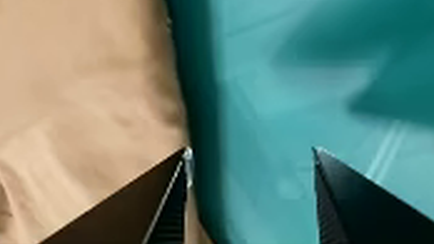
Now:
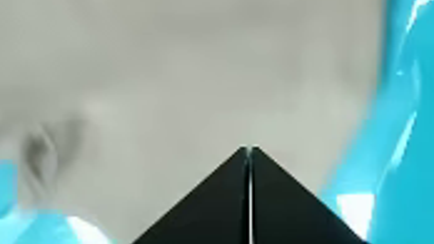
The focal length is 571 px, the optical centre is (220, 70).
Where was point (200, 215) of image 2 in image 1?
on the gripper
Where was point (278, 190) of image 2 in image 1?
on the gripper
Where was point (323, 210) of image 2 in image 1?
on the gripper
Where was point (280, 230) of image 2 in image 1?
on the gripper
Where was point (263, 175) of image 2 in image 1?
on the gripper
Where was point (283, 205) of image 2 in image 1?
on the gripper
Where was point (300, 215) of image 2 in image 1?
on the gripper
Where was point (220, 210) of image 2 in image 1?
on the gripper
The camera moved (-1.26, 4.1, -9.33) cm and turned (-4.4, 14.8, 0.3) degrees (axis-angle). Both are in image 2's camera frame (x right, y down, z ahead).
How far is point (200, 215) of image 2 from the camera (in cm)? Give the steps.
In image 1: it moves with the camera, so can't triangulate
Estimated depth ≈ 12.0 cm
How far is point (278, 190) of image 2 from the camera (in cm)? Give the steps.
In image 1: it moves with the camera, so can't triangulate
Estimated depth ≈ 13.3 cm
